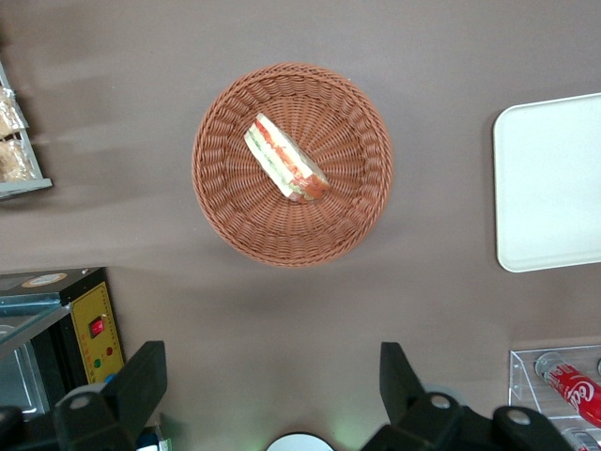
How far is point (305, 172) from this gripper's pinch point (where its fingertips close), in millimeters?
322

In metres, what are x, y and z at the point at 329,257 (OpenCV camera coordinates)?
(0.040, 0.042, 0.555)

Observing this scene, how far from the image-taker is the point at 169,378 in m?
0.683

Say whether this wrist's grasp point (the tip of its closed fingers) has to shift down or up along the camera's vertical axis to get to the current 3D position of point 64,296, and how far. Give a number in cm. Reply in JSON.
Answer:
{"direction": "down", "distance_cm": 4.4}

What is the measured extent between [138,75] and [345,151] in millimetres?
342

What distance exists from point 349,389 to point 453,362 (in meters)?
0.193

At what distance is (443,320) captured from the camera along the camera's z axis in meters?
0.635

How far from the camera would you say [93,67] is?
1.846 feet

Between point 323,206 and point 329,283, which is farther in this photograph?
point 329,283

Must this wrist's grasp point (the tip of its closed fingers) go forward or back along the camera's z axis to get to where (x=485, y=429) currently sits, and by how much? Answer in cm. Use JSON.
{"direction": "back", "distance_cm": 6.5}

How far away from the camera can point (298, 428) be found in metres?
0.697

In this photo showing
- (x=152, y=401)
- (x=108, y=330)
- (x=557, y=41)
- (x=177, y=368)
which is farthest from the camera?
(x=177, y=368)

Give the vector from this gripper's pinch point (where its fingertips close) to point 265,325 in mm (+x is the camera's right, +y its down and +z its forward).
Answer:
(-55, 117, 487)

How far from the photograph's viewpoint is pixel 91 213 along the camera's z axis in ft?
2.021

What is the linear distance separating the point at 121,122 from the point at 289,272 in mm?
366

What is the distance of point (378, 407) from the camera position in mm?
679

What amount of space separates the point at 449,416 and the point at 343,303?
0.544m

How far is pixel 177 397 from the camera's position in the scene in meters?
0.691

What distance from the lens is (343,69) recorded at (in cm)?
55.0

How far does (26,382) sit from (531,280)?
0.815 meters

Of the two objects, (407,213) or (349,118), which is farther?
(407,213)

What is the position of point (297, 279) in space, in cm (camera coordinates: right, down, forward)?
(-1.0, 8.4, 62.8)

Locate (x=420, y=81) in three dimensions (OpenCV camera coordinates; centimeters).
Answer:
(17.7, -22.6, 54.9)

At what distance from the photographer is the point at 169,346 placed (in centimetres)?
66.7

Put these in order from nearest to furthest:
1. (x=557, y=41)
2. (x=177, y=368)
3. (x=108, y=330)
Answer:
(x=557, y=41) → (x=108, y=330) → (x=177, y=368)

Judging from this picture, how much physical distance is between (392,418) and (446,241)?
52.5 cm

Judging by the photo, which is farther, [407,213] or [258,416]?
[258,416]
